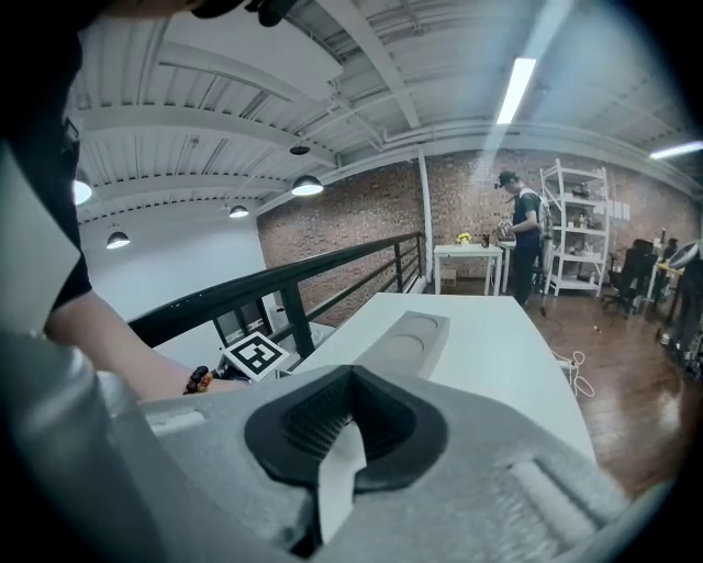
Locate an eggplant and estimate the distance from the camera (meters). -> This photo doesn't show any eggplant.
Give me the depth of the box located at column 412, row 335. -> ~0.34 m
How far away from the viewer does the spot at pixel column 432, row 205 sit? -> ~2.74 m
